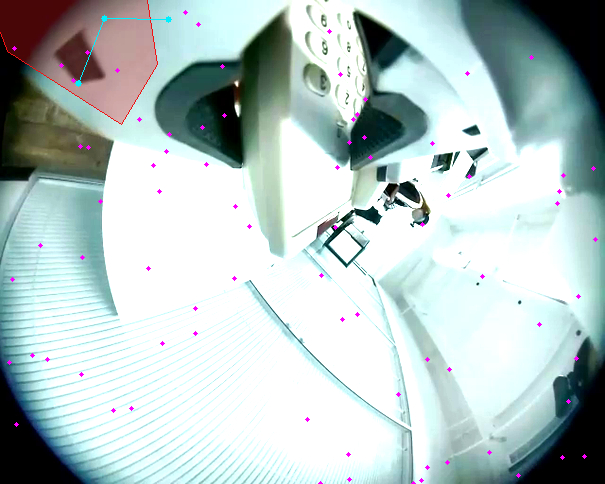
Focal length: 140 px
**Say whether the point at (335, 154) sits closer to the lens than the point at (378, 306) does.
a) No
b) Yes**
b

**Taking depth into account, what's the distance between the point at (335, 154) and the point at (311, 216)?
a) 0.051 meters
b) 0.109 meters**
a

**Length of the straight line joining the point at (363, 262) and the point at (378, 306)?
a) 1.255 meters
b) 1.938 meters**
b

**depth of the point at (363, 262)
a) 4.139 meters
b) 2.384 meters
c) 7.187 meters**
a

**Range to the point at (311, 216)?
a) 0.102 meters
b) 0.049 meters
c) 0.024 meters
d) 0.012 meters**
a

